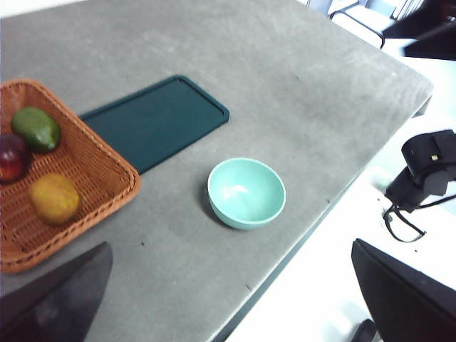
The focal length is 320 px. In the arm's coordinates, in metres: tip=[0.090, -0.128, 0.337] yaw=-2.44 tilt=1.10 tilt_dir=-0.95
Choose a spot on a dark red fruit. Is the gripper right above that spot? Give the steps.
Dark red fruit: pixel (13, 156)
Where the gripper would land: below the image
Gap right in the image ≈ -0.262 m
Gap up in the image ≈ 0.246 m
Image right, in the arm's axes = (cos(yaw), sin(yaw)) = (cos(-2.44), sin(-2.44)) = (-0.764, -0.645)
Image up, in the arm's axes = (-sin(yaw), cos(yaw)) = (0.645, -0.764)
Move = gap right * image right + gap up * image up = -0.262 * (-0.764, -0.645) + 0.246 * (0.645, -0.764) = (0.359, -0.019) m
Target = tip + move = (0.090, -0.128) + (0.359, -0.019) = (0.449, -0.147) m
Length of the move = sqrt(0.359^2 + (-0.019)^2) = 0.360 m
Lined up (within 0.02 m)? 0.360 >= 0.02, so no
